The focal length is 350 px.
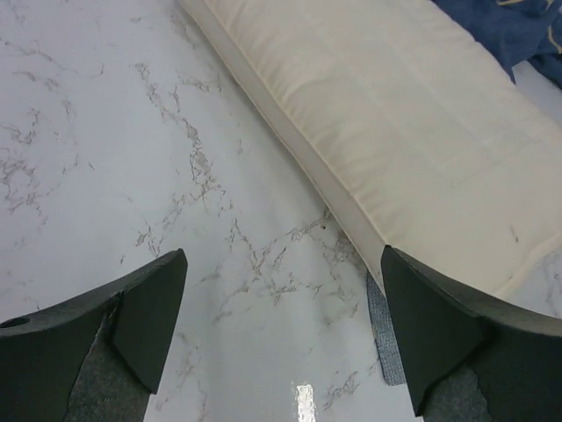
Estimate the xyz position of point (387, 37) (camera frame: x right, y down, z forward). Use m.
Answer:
(0.104, -0.179, 0.350)

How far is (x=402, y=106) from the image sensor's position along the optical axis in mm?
310

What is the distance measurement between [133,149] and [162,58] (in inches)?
4.89

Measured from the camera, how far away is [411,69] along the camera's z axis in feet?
1.105

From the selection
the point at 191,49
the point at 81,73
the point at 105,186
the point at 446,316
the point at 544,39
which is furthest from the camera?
the point at 544,39

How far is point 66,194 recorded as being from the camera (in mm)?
288

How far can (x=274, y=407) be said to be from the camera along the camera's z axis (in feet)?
0.859

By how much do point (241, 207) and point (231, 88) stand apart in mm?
148

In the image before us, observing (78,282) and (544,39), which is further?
(544,39)

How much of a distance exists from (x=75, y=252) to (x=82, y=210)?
0.037 meters

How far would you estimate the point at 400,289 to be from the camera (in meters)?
0.125

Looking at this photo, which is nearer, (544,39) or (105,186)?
(105,186)

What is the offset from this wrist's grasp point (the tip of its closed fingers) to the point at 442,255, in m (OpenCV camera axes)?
(0.117, 0.013, 0.104)

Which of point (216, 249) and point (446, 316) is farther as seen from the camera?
point (216, 249)

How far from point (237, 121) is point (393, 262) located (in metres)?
0.277

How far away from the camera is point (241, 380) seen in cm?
26.4

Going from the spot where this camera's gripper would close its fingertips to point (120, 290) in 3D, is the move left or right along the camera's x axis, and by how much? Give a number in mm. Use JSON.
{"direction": "left", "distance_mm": 45}

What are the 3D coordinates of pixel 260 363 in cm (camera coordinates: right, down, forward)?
(-2.0, 12.0, 27.2)

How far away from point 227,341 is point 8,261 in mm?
177

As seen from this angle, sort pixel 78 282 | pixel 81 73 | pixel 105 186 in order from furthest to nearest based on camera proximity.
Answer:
1. pixel 81 73
2. pixel 105 186
3. pixel 78 282

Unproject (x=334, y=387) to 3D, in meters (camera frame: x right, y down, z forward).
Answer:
(0.039, 0.143, 0.279)

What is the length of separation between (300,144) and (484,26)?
1.261 ft

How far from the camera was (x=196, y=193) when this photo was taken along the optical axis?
320 millimetres

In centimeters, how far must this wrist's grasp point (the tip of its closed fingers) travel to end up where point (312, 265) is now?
17.5

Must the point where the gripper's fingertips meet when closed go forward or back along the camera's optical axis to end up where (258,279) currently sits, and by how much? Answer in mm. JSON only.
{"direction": "forward", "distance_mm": 152}

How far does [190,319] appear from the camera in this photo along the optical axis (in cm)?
27.3

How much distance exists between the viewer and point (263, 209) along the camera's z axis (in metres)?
0.331
